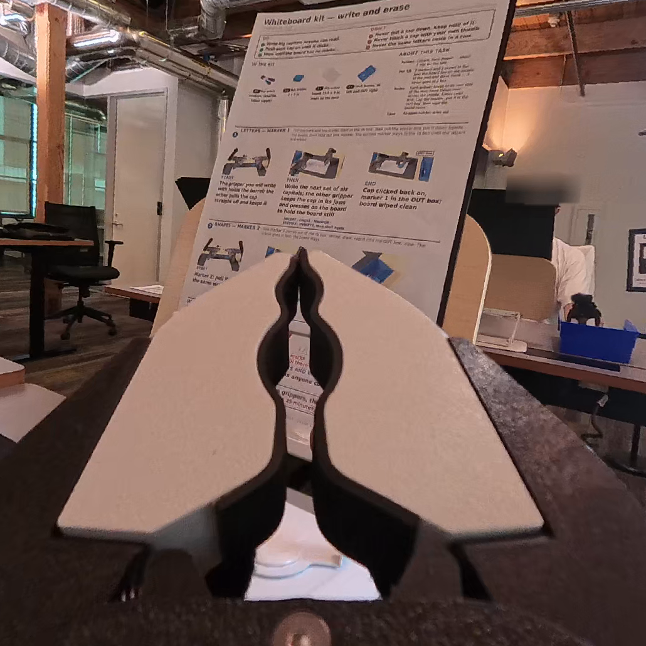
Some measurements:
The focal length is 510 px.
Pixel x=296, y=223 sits 48.9 cm from the camera.
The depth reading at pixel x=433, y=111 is 44.7 cm.
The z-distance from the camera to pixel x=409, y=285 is 42.6 cm.
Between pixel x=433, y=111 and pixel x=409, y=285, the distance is 16.2 cm.
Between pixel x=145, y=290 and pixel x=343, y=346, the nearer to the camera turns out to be pixel x=343, y=346.
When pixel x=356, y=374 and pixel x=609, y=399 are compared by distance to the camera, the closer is pixel x=356, y=374.
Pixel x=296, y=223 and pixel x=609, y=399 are 132.9 cm apart.
